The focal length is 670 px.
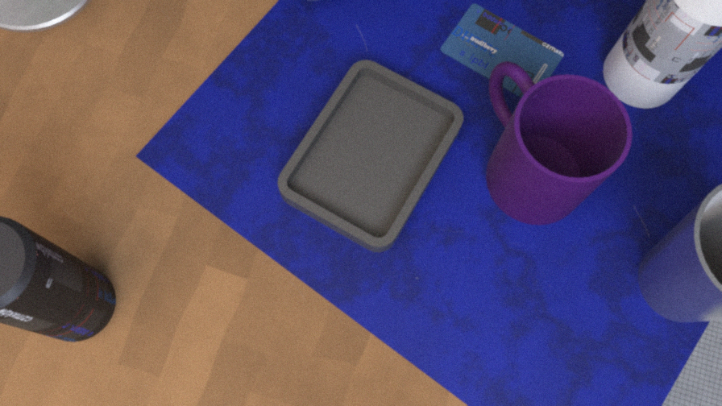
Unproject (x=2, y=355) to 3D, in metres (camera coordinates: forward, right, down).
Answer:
(0.464, -0.249, 0.106)

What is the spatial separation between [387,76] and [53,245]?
0.870 ft

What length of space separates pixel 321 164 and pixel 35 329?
22.2 centimetres

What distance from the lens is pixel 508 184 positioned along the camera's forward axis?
0.459m

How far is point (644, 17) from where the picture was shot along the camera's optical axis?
46.1cm

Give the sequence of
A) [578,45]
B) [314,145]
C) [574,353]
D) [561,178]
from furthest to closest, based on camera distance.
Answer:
[578,45]
[314,145]
[574,353]
[561,178]

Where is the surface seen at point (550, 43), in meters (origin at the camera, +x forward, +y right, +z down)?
(0.544, 0.154, -0.130)

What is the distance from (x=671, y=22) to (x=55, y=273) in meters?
0.409

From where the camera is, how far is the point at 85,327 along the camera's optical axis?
440 millimetres

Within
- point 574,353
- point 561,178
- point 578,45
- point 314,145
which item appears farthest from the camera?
point 578,45

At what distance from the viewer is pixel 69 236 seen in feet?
1.611

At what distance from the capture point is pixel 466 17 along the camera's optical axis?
0.550 metres

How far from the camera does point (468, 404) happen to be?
45.6cm

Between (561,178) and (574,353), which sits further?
(574,353)

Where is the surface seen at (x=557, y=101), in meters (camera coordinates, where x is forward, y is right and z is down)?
(0.459, 0.134, -0.070)

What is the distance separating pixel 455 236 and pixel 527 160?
9.9 centimetres

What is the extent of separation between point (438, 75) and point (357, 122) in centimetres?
7.8

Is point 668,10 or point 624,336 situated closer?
point 668,10

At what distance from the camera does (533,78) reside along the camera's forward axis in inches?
20.98

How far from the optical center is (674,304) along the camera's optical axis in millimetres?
439

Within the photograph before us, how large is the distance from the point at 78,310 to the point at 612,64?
42.1 cm

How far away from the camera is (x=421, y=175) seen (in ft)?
1.653
